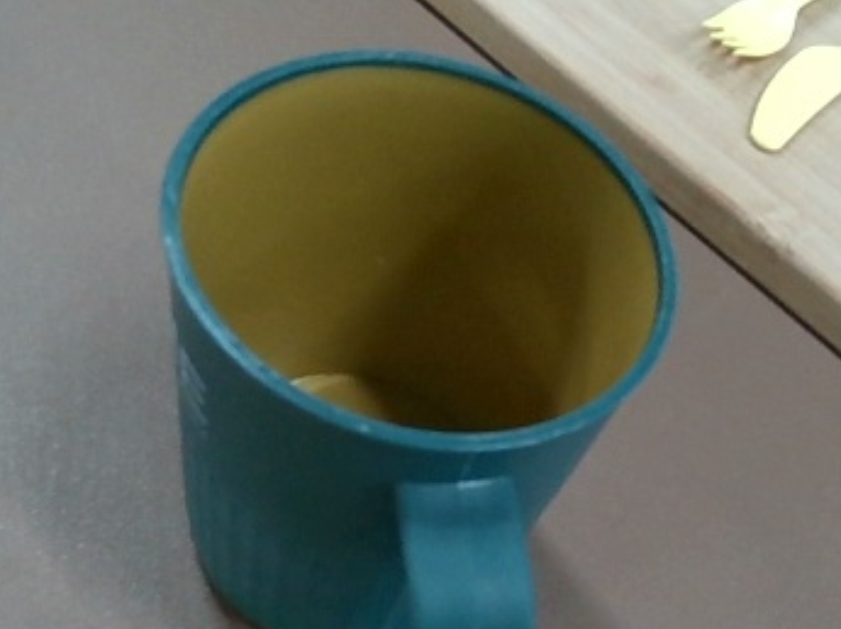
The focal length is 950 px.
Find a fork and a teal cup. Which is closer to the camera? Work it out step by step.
Fork: at (754, 25), depth: about 34.6 cm
Teal cup: at (422, 269), depth: about 20.7 cm
Depths: 20.7 < 34.6
Answer: teal cup
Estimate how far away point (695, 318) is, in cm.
28.9
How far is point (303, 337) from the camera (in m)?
0.23
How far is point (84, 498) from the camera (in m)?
0.21
